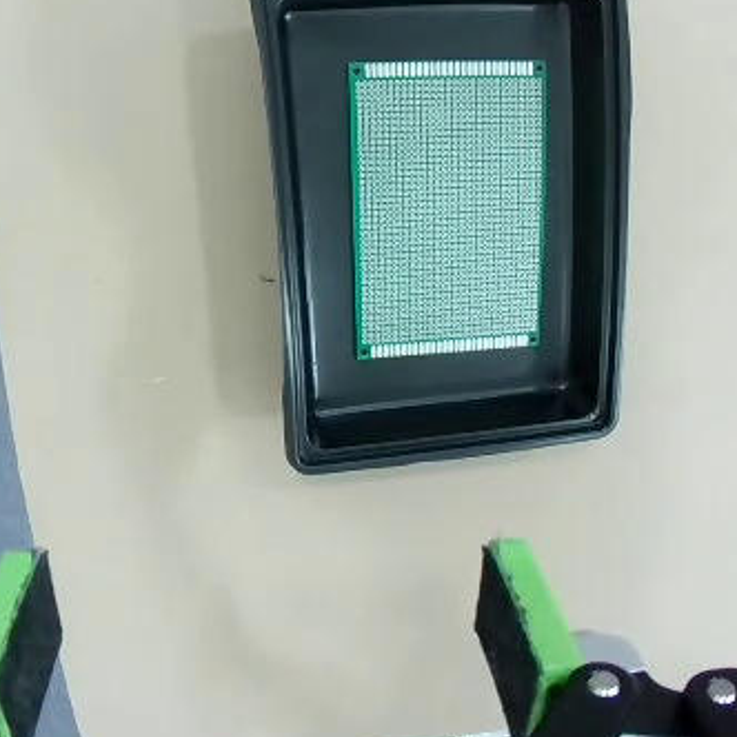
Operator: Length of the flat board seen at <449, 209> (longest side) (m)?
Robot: roughly 0.119 meters
